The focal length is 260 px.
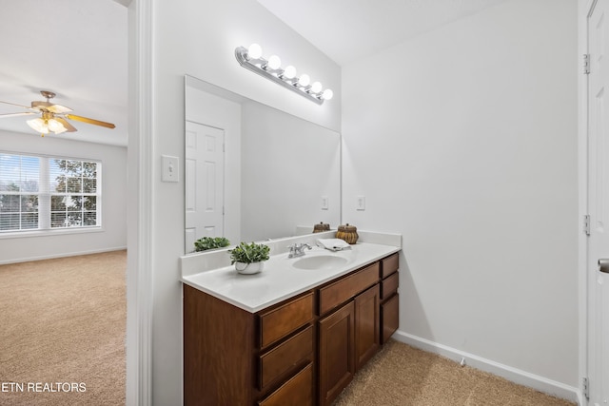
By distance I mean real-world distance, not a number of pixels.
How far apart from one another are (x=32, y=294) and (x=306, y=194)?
11.8ft

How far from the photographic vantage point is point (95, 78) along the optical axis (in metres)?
2.68

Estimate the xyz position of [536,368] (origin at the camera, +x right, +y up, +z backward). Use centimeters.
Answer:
(140, -100, -158)

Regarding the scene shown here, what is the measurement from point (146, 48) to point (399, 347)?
2.44 meters

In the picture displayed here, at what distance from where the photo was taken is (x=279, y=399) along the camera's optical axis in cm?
104

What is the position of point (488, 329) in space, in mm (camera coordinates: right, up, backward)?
(1220, -839, -1739)

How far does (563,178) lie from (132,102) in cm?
228

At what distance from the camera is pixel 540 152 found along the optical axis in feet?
5.10

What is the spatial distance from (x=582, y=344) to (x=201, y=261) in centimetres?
207

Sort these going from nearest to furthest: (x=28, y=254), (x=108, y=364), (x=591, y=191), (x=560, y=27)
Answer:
(x=591, y=191), (x=560, y=27), (x=108, y=364), (x=28, y=254)

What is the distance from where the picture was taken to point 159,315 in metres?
1.22

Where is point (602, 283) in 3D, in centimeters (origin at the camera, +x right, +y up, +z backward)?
(119, -32, -105)

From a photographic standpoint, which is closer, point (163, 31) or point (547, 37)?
point (163, 31)

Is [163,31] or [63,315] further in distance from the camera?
[63,315]

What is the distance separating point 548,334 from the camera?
5.08 ft

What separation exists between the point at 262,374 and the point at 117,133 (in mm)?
5314

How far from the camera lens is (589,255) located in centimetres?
127

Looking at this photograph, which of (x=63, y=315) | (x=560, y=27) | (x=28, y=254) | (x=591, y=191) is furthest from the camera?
(x=28, y=254)

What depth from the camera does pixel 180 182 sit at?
1292 mm

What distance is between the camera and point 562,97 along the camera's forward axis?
1.49 meters

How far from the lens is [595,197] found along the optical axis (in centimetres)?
118

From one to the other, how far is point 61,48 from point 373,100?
260 centimetres
